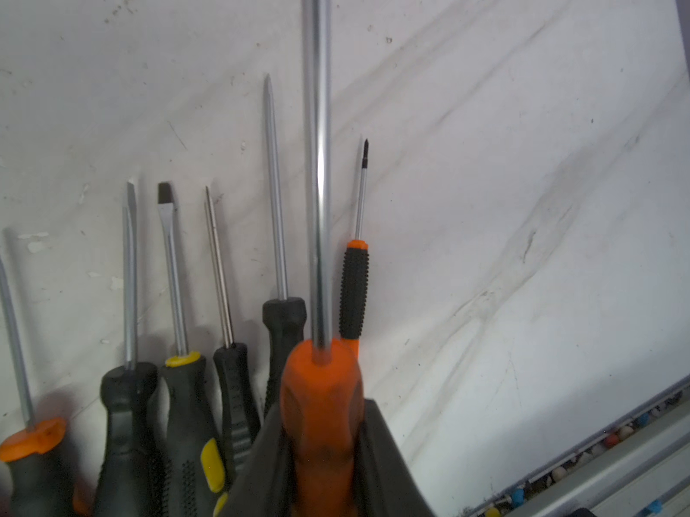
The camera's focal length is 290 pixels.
please estimate depth for point 229,355
Round it. Write numbers in words. -> five inches
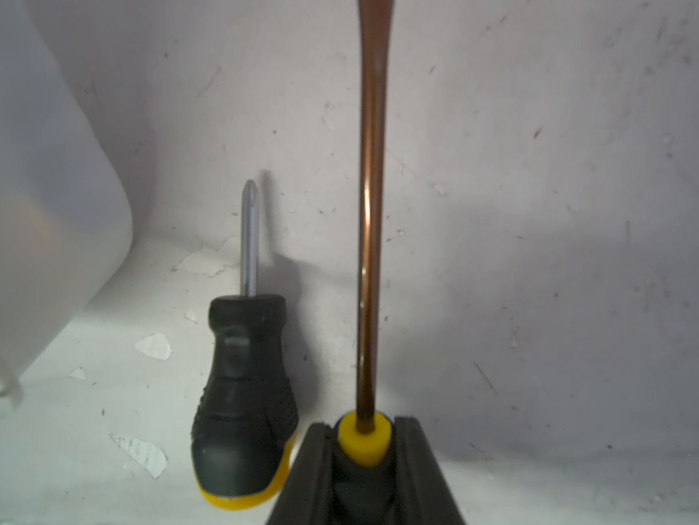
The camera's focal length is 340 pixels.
please estimate depth for point 505,332
Round it. Write numbers in words. -> four inches
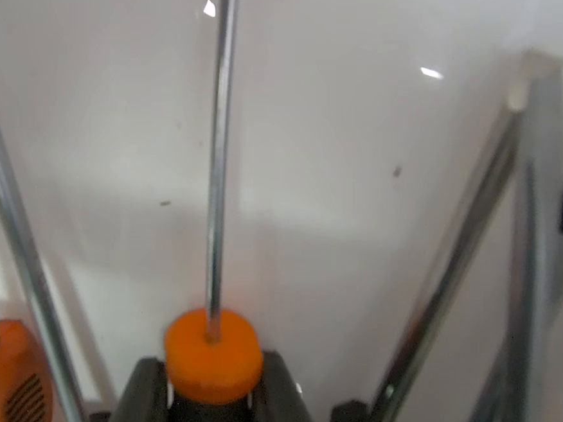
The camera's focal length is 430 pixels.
please estimate depth for point 135,381
Round it. Write numbers in words. -> three inches
